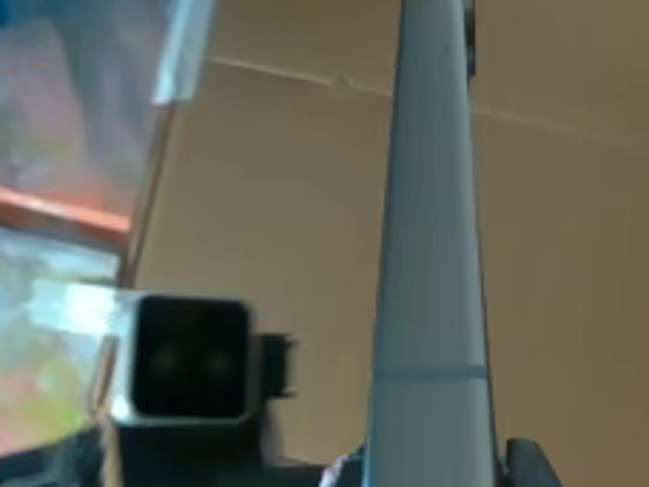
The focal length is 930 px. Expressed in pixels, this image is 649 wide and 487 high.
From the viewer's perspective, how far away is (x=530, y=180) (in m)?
0.890

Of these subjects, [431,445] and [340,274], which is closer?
[431,445]

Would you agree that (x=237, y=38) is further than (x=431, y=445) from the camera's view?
Yes

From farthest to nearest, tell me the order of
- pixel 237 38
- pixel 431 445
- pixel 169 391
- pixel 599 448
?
1. pixel 237 38
2. pixel 599 448
3. pixel 169 391
4. pixel 431 445

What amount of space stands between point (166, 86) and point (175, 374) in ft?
2.274

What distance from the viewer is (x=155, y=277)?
0.951m

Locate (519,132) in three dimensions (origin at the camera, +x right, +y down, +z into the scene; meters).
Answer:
(0.194, -0.110, 0.894)

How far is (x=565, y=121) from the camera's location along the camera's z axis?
2.905 ft

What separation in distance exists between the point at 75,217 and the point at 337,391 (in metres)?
0.326

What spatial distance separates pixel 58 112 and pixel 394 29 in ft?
1.189

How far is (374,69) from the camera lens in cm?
91.5

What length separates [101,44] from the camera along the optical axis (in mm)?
980

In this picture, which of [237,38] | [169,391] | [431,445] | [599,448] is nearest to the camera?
[431,445]

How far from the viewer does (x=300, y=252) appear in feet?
3.034

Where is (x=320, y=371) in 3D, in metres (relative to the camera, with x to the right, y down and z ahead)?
(-0.001, 0.125, 0.922)

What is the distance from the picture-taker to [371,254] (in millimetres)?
911

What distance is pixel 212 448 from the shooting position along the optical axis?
306 millimetres

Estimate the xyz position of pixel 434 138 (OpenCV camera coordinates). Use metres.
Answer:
(0.012, -0.012, 0.100)

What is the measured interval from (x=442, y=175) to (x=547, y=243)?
32.13 inches

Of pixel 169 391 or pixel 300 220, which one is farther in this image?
pixel 300 220

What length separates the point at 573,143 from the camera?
2.898ft

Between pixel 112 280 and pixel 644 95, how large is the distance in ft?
1.858

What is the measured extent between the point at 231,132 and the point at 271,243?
12.0cm
